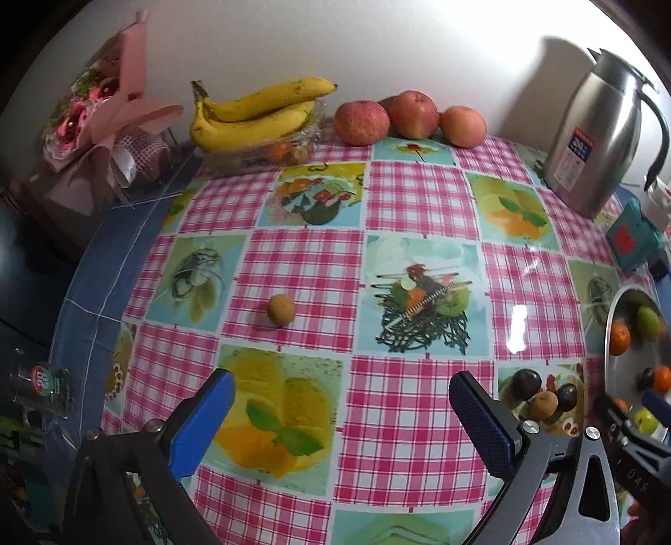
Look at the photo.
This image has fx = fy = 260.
Give the depth of the small brown fruit at (281,309) relative to the camera. Tell me briefly.
Answer: Depth: 21 centimeters.
distance camera point (423,265)
Tell me briefly.
Answer: Maybe 23 centimeters.
Estimate the camera's range to point (509,238). Tell me briefly.
Answer: Its depth is about 23 centimeters.
Depth of point (405,330) from the viewer? Tell me briefly.
Answer: 21 centimeters.
